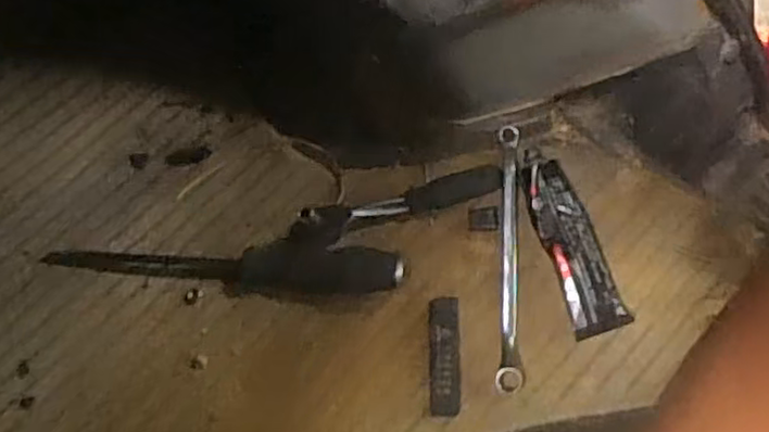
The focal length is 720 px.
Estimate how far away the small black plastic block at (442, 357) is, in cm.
51.1
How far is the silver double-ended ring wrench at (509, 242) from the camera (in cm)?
53.1
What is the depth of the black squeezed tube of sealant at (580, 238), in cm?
53.0
